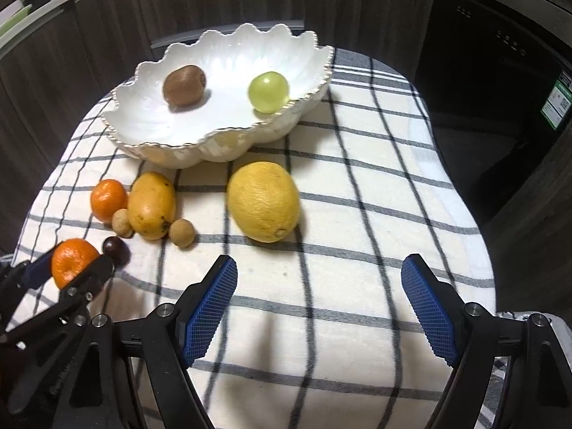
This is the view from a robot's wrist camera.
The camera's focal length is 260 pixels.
A straight line from the lemon located at <261, 194> to the black appliance located at <504, 75> would be 19 inches long.
The lemon located at <261, 194> is roughly 2 inches across.
Comparing the white scalloped bowl with the checked cloth, the object at greater depth is the white scalloped bowl.
